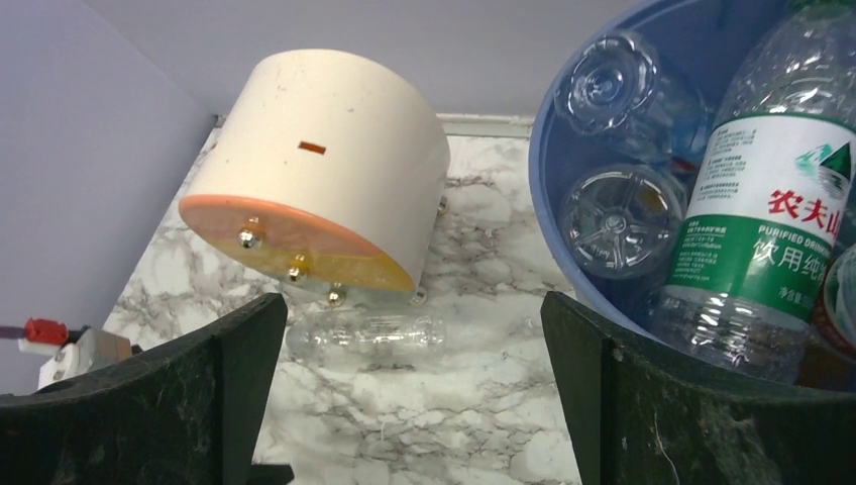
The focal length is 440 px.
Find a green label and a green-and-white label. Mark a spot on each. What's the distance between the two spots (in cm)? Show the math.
Green label: at (750, 258), depth ≈ 19.1 cm
Green-and-white label: at (759, 231), depth ≈ 19.1 cm
Difference across the image ≈ 1.2 cm
Depth difference = 19.1 - 19.1 = 0.0 cm
Straight-line distance = √(difference across the image² + depth difference²) = √(1.2² + 0.0²) = 1.2 cm
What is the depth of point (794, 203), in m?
0.189
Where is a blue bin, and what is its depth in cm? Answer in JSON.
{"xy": [703, 32], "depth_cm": 27.1}
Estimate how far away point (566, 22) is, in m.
0.454
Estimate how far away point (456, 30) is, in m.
0.507
